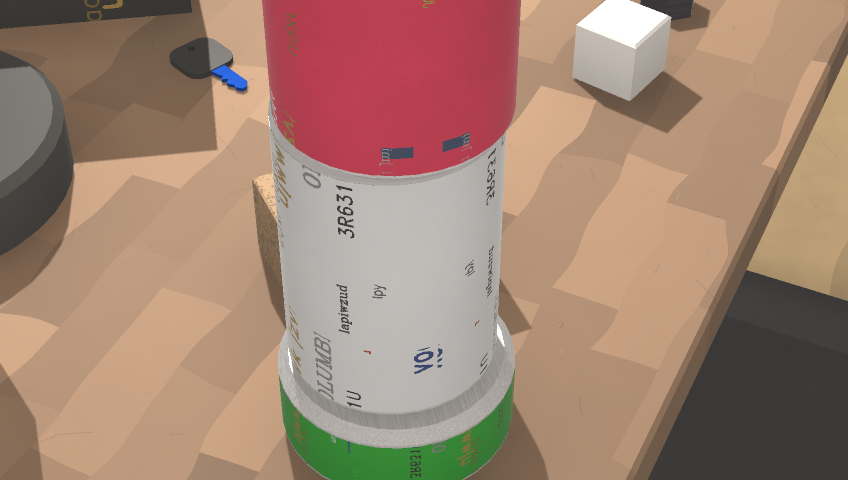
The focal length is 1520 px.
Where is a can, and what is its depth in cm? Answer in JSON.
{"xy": [389, 279], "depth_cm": 46.9}
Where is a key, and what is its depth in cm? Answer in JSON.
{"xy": [207, 62], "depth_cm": 72.4}
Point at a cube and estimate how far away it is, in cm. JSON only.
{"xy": [621, 47], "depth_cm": 68.9}
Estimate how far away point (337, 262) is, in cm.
46.9
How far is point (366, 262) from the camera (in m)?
0.465
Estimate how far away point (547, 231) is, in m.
0.639
